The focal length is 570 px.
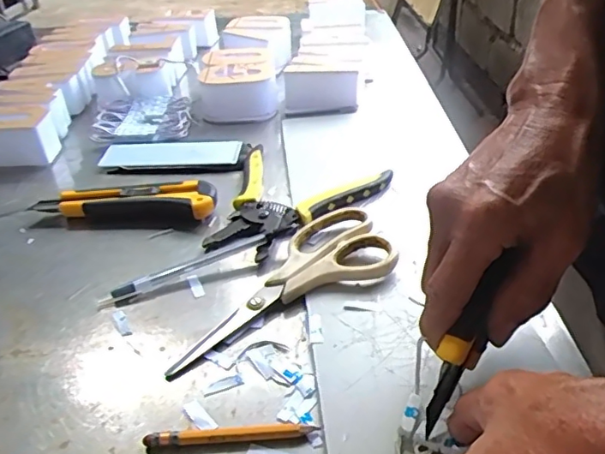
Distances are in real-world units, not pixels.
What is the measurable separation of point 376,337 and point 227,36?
1.797ft

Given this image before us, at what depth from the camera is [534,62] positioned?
0.32 meters

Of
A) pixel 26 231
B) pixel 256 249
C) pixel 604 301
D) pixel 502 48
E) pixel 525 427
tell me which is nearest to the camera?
pixel 525 427

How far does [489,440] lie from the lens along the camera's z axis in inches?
8.17

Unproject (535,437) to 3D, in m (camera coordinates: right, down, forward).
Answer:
(0.080, 0.072, 0.195)

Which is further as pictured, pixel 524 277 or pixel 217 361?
pixel 217 361

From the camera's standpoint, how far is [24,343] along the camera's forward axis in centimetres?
36.7

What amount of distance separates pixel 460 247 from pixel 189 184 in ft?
0.90

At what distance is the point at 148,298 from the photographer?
15.70 inches

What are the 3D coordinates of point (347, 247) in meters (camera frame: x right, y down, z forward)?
(0.033, 0.015, 0.412)

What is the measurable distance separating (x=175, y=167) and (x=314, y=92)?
0.634 feet

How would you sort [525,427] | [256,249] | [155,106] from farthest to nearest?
[155,106]
[256,249]
[525,427]

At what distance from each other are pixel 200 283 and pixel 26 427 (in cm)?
14.3

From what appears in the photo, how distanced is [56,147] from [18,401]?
331 mm

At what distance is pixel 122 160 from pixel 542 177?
1.345ft

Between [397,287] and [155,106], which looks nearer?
[397,287]

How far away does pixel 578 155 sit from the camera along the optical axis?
27.7 cm

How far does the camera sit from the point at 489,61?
2.42 meters

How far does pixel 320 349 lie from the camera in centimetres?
34.9

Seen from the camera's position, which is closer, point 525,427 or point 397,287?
point 525,427

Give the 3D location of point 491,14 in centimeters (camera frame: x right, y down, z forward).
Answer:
(74.9, -84.4, 224.4)

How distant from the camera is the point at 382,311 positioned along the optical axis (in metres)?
0.37

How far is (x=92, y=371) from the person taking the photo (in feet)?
1.13
